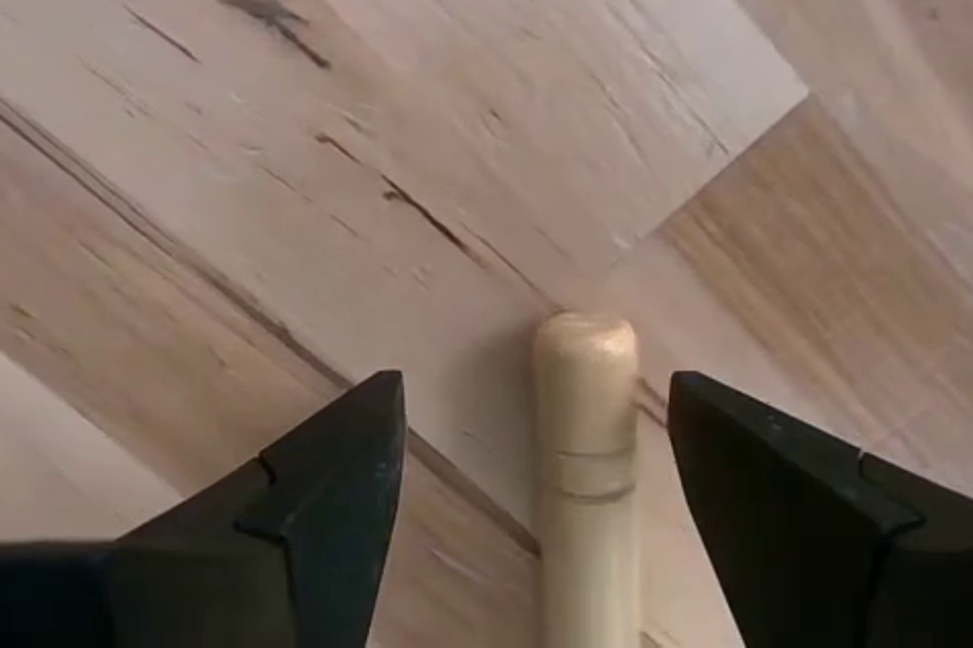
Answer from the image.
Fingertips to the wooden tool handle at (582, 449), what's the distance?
1.0 centimeters.
